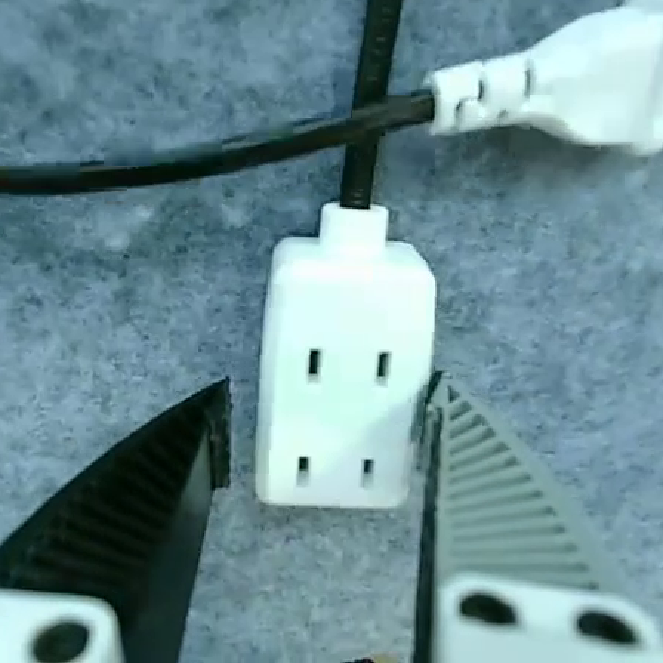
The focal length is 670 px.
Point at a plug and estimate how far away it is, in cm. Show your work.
Position in the image: (347, 355)
Edge pixels: (335, 507), (357, 209)
Size in the image = sqrt((357 - 335)**2 + (507 - 209)**2) = 299 px
Actual size ~ 5.6 cm
Depth = focal length * actual size / size in the image = 670 * 5.6 / 299 = 12.5 cm
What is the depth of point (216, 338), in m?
0.136
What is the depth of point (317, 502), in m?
0.128
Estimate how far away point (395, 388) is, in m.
0.121
